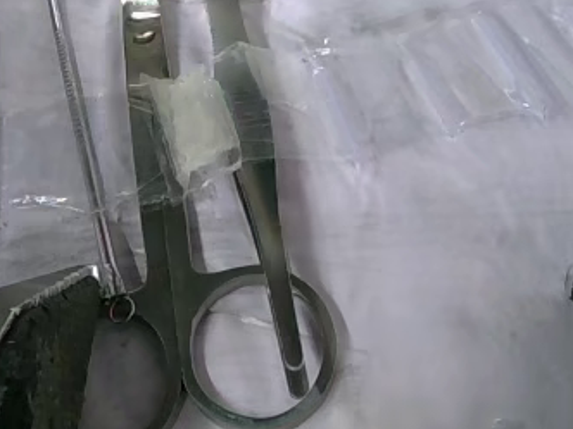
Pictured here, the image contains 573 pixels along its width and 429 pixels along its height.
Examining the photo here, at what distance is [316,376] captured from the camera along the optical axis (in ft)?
0.306

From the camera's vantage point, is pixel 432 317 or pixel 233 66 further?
pixel 233 66

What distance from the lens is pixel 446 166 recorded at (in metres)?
0.119

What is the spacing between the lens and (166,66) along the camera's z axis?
0.464ft

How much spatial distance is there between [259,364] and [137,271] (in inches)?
1.02

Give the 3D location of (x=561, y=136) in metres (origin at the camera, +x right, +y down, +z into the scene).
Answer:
(0.049, -0.014, 0.121)

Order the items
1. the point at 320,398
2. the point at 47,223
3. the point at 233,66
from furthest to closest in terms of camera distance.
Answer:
the point at 233,66 > the point at 47,223 > the point at 320,398

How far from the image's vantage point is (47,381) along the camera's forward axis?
0.077 meters

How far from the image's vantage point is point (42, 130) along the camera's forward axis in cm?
13.1

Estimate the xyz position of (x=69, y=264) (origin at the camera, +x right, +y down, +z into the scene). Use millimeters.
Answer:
(-35, 8, 108)

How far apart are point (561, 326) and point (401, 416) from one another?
0.091 feet

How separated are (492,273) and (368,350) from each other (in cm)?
2.4

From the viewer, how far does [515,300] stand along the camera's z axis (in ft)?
0.328

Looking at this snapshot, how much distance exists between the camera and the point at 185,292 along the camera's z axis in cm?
10.4

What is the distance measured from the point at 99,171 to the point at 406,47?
67 mm

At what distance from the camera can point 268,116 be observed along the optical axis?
0.425ft

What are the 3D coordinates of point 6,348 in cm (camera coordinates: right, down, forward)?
(-2.9, 1.4, 6.9)

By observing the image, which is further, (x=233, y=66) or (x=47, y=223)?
(x=233, y=66)

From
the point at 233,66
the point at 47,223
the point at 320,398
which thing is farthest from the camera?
the point at 233,66

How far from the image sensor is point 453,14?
14.8 cm

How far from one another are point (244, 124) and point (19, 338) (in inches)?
2.63

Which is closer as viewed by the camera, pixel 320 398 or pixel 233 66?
pixel 320 398

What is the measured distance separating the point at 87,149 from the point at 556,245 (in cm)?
8.3
